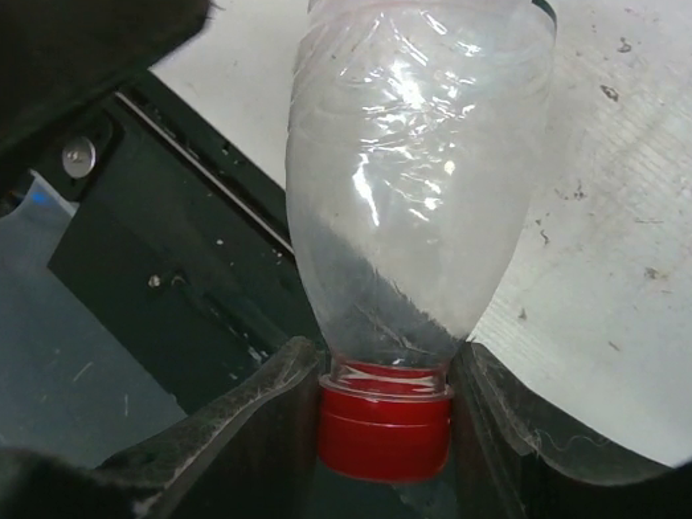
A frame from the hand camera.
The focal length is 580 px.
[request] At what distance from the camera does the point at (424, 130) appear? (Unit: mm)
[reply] 134 mm.
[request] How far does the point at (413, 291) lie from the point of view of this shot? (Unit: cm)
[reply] 13.3 cm.
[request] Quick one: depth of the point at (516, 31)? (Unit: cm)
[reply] 13.7 cm.
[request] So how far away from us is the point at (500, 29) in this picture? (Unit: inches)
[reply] 5.3 in.
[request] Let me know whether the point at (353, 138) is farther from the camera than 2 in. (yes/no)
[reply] Yes.
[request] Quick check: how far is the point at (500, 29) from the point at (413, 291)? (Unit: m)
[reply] 0.066 m.
